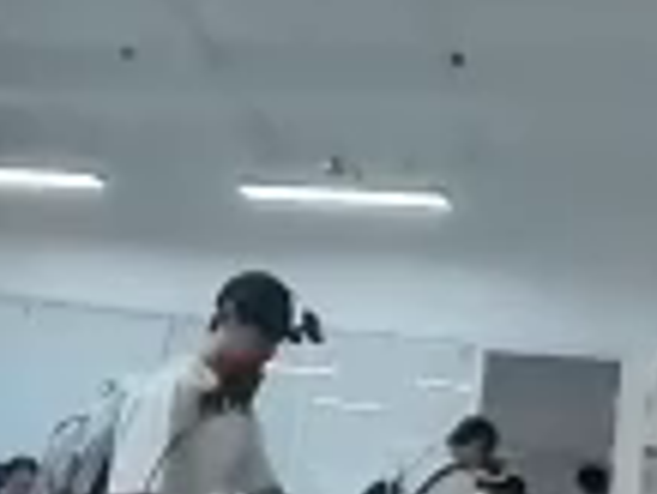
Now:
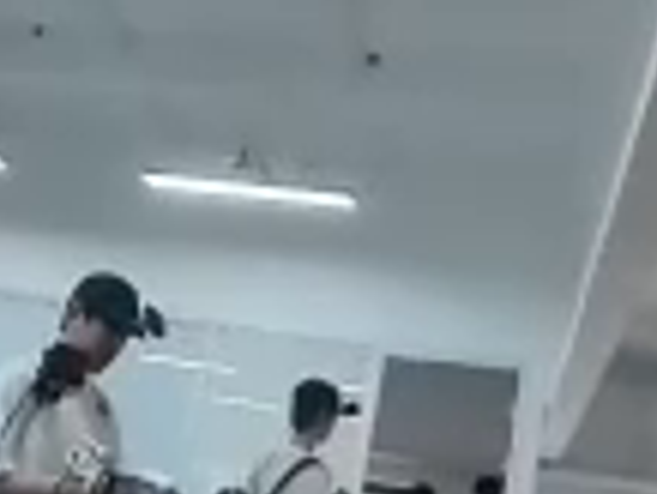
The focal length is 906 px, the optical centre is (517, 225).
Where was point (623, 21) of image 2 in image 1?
out of view
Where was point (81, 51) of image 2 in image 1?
[171, 71]
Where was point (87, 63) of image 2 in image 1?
[178, 82]
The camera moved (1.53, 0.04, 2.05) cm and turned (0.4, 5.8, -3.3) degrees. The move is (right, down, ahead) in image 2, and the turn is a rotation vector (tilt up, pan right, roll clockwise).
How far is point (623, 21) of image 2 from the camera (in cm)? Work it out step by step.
Match in image 1: out of view, so can't triangulate
Depth by eye ≈ 426.3 cm
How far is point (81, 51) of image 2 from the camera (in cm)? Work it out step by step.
Match in image 1: (171, 71)
Lens distortion: too large to triangulate
Depth by eye ≈ 501.4 cm
